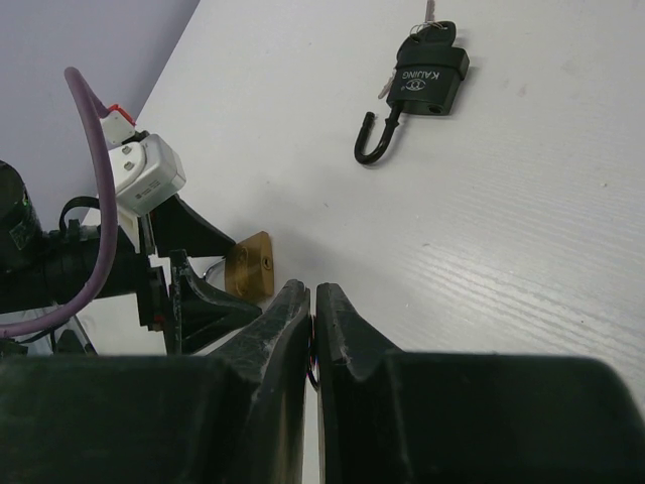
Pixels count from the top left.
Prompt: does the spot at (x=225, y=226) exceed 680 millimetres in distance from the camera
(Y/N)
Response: N

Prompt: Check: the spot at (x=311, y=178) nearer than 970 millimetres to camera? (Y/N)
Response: Y

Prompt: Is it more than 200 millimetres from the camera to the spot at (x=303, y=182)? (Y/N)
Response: Y

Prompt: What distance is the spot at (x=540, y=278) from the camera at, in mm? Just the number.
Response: 243

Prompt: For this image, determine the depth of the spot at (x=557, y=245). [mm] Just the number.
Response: 243

